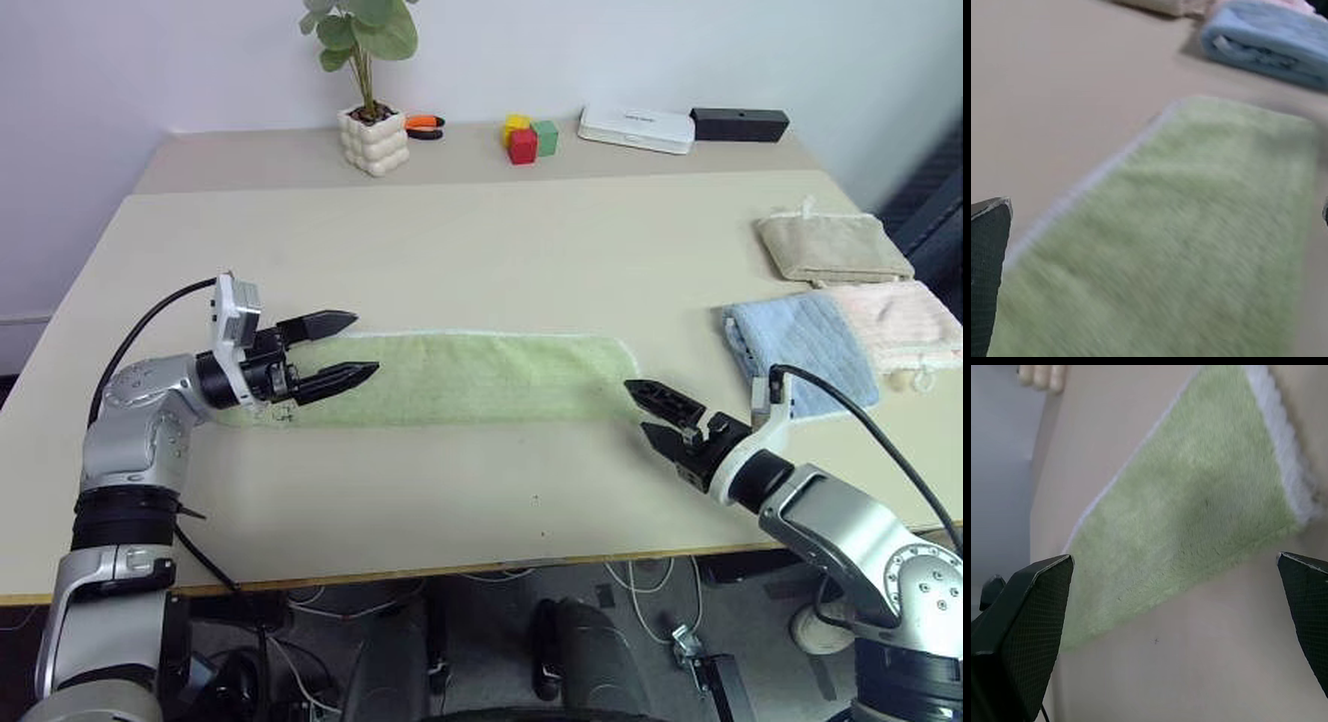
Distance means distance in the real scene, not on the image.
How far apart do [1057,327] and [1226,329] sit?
0.068 meters

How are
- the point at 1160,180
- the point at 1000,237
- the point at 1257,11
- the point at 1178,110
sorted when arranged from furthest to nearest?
the point at 1257,11, the point at 1178,110, the point at 1160,180, the point at 1000,237

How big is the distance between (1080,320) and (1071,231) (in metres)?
0.055

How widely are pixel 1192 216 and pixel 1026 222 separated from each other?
0.285 feet

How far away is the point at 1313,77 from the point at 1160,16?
23.3 centimetres

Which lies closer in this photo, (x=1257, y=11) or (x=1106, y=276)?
(x=1106, y=276)

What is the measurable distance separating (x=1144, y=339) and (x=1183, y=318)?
0.021 m

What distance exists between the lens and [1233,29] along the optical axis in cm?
49.0

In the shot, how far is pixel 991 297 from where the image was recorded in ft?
0.292

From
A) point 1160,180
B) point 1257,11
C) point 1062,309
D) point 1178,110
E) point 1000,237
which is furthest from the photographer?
point 1257,11

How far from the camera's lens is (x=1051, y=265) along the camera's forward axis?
0.656ft

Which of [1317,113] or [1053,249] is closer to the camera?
[1053,249]

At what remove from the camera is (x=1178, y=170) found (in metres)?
0.287

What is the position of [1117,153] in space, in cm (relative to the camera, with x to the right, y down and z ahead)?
(-2.1, -1.6, 29.4)

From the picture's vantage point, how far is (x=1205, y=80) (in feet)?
1.457

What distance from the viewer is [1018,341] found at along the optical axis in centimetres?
16.4

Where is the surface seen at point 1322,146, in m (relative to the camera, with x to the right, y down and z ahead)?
(0.135, -0.025, 0.364)

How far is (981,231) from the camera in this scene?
0.084 meters

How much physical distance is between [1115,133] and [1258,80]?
21.5cm

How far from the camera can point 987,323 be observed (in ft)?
0.282

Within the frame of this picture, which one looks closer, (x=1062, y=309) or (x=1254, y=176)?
(x=1062, y=309)

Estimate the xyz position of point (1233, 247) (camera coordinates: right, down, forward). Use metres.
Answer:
(0.042, 0.035, 0.233)

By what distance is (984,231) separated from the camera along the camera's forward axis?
0.086 metres
